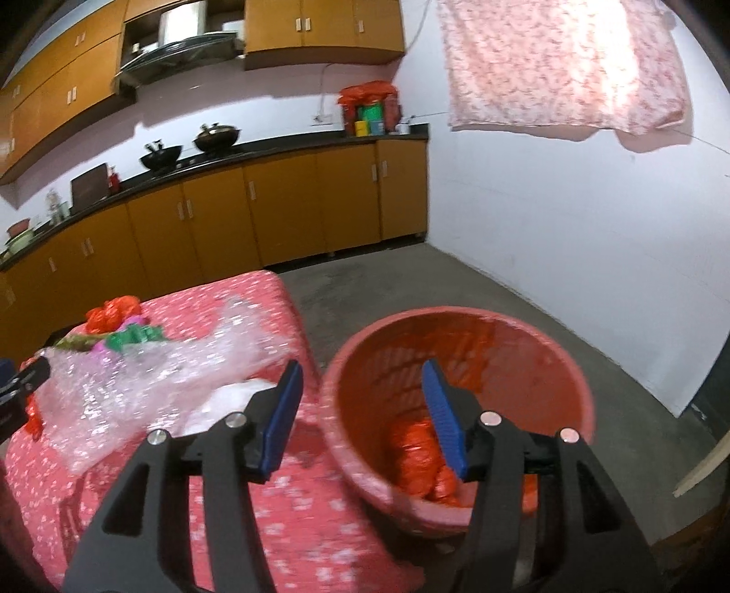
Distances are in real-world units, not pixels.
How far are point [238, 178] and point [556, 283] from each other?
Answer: 1.71 m
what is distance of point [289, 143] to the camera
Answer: 1.82 m
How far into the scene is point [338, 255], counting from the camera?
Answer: 1.89 m
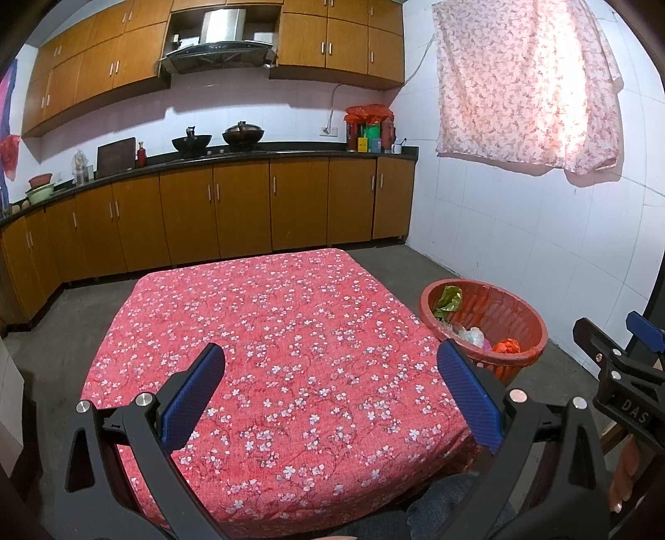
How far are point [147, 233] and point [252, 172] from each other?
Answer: 0.85 m
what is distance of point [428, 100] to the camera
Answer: 1.59 m
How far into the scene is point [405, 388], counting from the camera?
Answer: 0.28 m
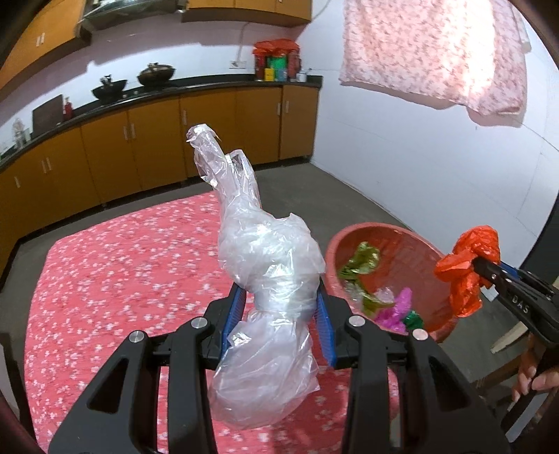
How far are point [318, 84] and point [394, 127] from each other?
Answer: 0.84 m
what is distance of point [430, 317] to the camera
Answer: 0.33 m
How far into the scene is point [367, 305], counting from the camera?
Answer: 0.35 m
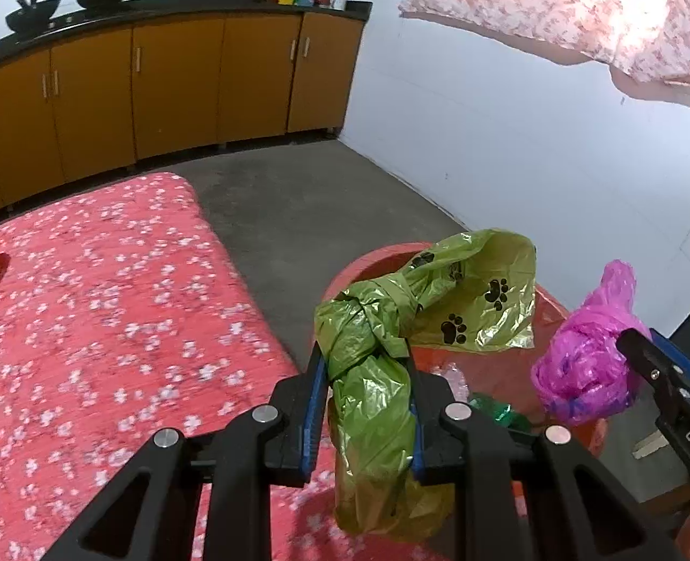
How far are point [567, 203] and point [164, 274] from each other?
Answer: 1.19 m
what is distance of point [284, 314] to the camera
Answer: 0.90 m
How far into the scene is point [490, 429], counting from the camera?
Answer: 0.07 m
